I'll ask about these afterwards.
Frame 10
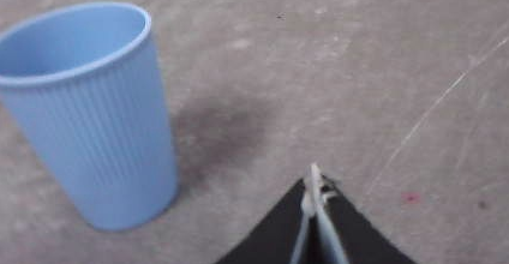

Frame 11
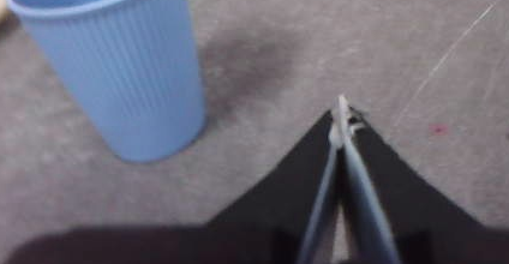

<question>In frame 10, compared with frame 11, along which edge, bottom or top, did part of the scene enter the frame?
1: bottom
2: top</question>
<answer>2</answer>
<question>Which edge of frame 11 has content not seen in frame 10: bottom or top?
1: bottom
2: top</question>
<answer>1</answer>
